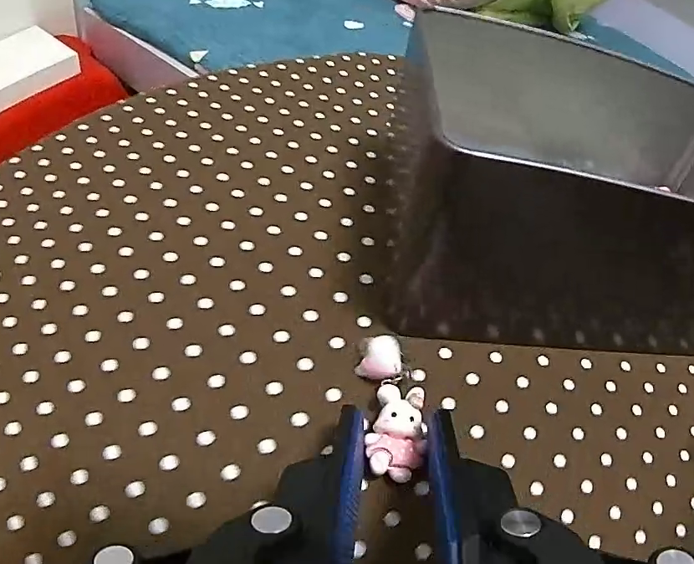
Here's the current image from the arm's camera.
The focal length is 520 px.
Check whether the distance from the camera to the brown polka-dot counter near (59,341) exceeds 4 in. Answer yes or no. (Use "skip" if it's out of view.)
yes
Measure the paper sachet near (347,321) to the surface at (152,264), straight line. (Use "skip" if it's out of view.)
skip
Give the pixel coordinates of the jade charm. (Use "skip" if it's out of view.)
skip
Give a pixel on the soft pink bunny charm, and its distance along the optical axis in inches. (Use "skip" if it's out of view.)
(397,429), 5.1 in
